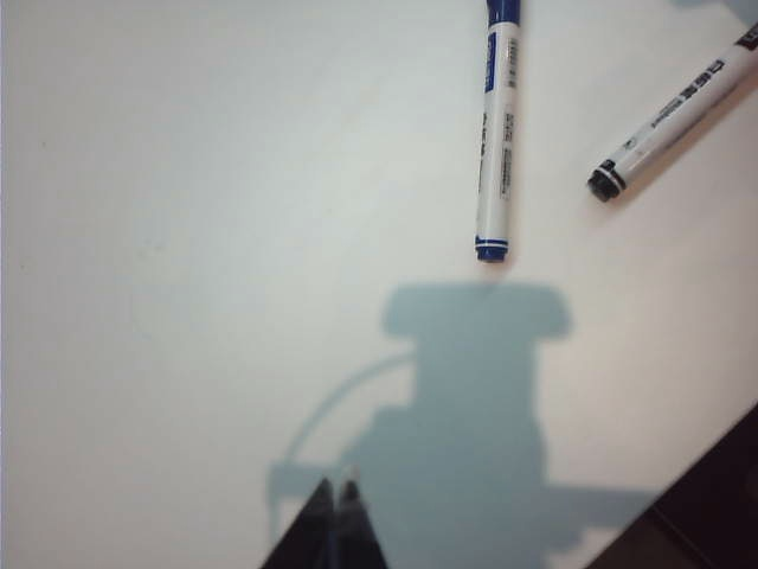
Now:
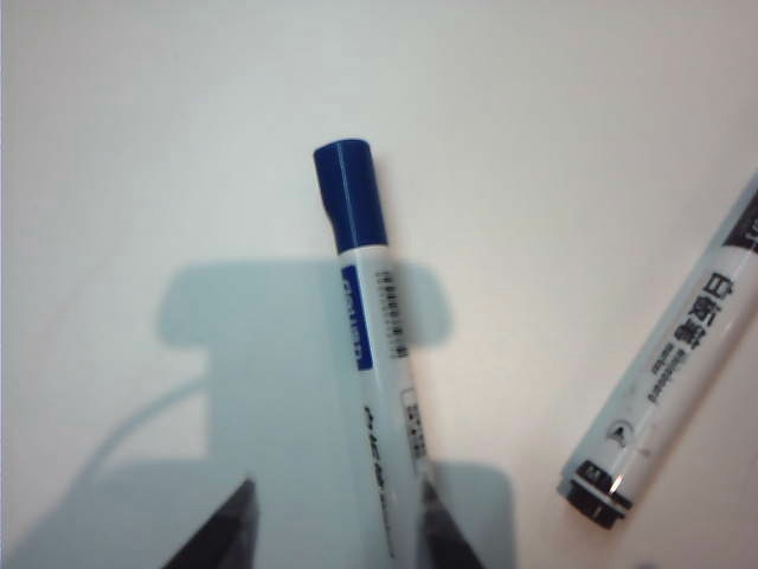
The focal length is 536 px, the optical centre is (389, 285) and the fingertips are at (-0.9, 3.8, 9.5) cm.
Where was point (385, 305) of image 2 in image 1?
[508, 57]
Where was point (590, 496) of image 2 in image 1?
[600, 173]
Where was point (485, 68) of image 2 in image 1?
out of view
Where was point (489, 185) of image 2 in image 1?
out of view
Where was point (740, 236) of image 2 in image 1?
[742, 39]
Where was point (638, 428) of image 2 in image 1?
[639, 140]
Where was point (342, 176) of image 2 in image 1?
out of view
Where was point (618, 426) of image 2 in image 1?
[629, 140]
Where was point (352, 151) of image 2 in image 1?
out of view
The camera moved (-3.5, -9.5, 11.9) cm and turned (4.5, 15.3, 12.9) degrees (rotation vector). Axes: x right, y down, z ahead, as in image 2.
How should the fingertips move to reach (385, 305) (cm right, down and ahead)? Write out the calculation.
Same point in image 1: (508, 57)
Lens distortion: small
With the camera's turn undone = (508, 57) rotated by (-4.5, -15.3, -12.9) degrees = (316, 103)
Parallax in y = 103 - 305 = -202 px
Pixels from centre = 103 - 285 = -182 px
Depth = (focal length × move down - pixels from centre × move ahead) / parallax = (536 × (-9.5) - (-182) × 11.9) / (-202) = (-5092 - (-2165.8)) / (-202) = -2926.2 / (-202) = 14.5 cm
Right of the camera = (x - centre x) × depth / focal length = (385 - 389) × 14.5 / 536 = -0.1 cm
Down from the camera = (y - centre y) × depth / focal length = (305 - 285) × 14.5 / 536 = 0.5 cm
From the fingertips = (right, down, depth) - fingertips = (-0.1, 0.5, 14.5) - (-0.9, 3.8, 9.5) = (0.8, -3.3, 5.0) cm
Would closing now pinch that exact spot? no
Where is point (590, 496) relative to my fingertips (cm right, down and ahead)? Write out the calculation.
Same point in image 1: (600, 173)
Lens distortion: small
With the camera's turn undone = (600, 173) rotated by (-4.5, -15.3, -12.9) degrees = (423, 196)
Parallax in y = 196 - 496 = -300 px
Pixels from centre = 196 - 285 = -89 px
Depth = (focal length × move down - pixels from centre × move ahead) / parallax = (536 × (-9.5) - (-89) × 11.9) / (-300) = (-5092 - (-1059.1)) / (-300) = -4032.9 / (-300) = 13.4 cm
Right of the camera = (x - centre x) × depth / focal length = (590 - 389) × 13.4 / 536 = 5.0 cm
Down from the camera = (y - centre y) × depth / focal length = (496 - 285) × 13.4 / 536 = 5.3 cm
From the fingertips = (right, down, depth) - fingertips = (5.0, 5.3, 13.4) - (-0.9, 3.8, 9.5) = (5.9, 1.5, 3.9) cm
Would closing now pinch that exact spot? no
